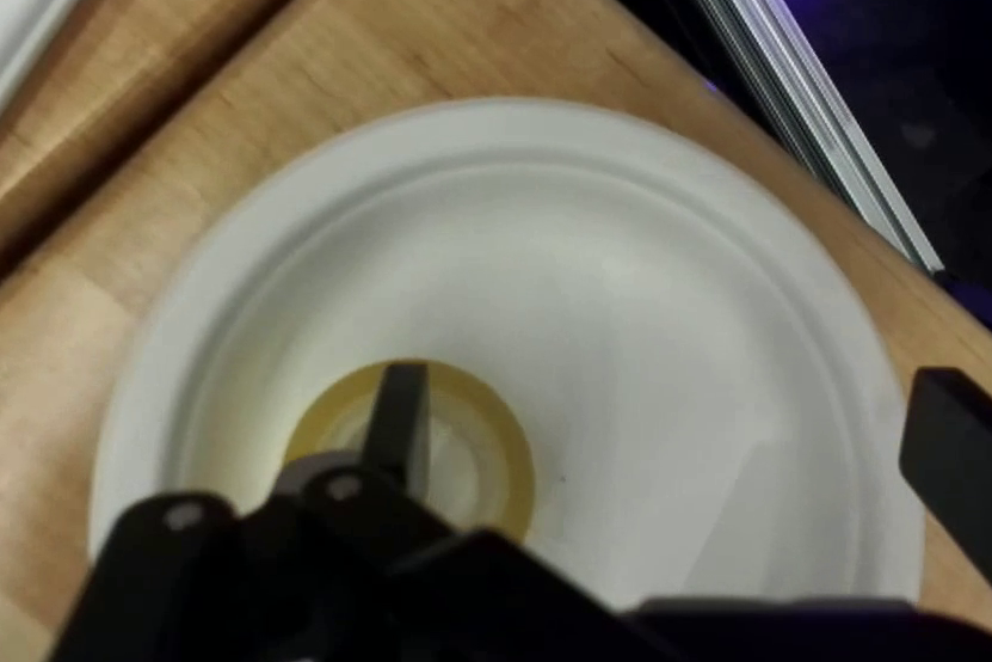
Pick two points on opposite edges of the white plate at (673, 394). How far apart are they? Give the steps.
Real size ≈ 14.4 cm
Opposite edges: (148, 316), (896, 381)
Size in pixels = √((896 − 148)² + (381 − 316)²) = 751 px
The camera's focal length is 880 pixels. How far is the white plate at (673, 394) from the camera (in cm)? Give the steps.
Distance from the camera = focal length × real size ÷ size in pixels = 880 × 14.4 ÷ 751 = 16.9 cm
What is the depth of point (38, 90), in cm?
17.6
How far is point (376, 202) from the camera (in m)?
0.17
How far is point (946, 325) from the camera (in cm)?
21.1
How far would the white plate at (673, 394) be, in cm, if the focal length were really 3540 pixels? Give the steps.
Distance from the camera = focal length × real size ÷ size in pixels = 3540 × 14.4 ÷ 751 = 67.9 cm
